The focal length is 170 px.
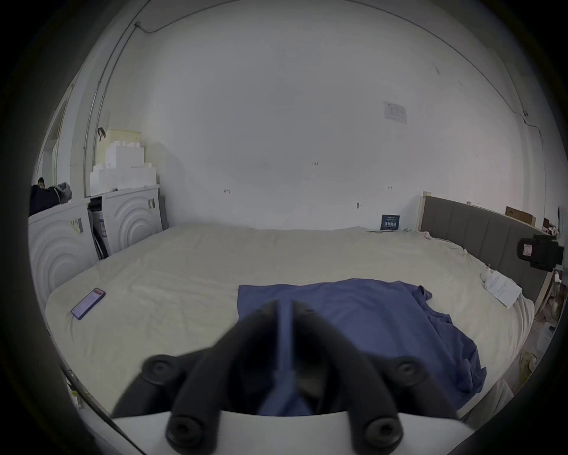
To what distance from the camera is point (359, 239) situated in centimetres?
95.8

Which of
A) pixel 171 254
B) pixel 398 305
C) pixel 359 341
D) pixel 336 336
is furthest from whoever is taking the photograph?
pixel 171 254

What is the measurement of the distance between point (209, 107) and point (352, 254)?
1.443 m

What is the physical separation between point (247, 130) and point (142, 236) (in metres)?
1.101

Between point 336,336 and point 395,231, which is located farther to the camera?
point 395,231

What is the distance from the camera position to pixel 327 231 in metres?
1.129

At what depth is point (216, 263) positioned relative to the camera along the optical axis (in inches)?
25.43

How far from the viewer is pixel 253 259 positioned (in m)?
0.699

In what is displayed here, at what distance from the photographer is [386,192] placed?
3.766 ft

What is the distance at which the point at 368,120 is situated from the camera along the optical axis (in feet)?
3.286

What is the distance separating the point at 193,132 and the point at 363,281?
1.494 m

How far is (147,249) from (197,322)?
2.057 ft

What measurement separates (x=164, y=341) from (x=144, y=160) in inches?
65.03

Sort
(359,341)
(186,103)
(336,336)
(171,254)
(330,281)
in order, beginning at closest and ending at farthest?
(336,336), (359,341), (330,281), (171,254), (186,103)

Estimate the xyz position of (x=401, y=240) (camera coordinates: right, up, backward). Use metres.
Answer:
(0.742, -0.082, -0.900)

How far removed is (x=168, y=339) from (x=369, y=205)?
1.372m

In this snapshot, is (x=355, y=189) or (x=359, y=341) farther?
(x=355, y=189)

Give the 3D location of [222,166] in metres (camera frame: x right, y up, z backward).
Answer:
(-0.473, 0.464, -1.157)

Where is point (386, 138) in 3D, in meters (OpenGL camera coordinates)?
(0.793, 0.696, -1.030)

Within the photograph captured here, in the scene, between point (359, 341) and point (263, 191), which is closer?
point (359, 341)

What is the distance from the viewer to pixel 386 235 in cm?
102.0

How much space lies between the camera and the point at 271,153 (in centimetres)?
111.8

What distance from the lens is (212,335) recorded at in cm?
31.6
